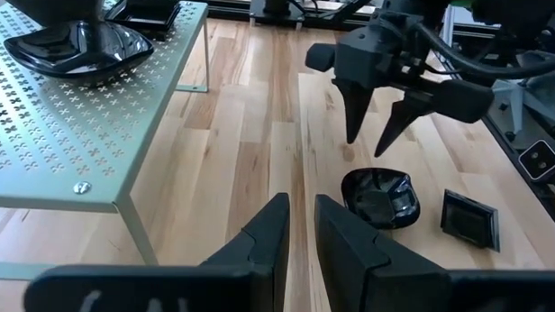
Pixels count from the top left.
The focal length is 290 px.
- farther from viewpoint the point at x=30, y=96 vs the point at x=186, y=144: the point at x=186, y=144
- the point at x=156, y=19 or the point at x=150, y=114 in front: the point at x=150, y=114
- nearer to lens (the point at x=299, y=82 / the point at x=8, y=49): the point at x=8, y=49
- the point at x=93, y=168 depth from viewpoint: 188 mm
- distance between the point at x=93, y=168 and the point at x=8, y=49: 134 mm
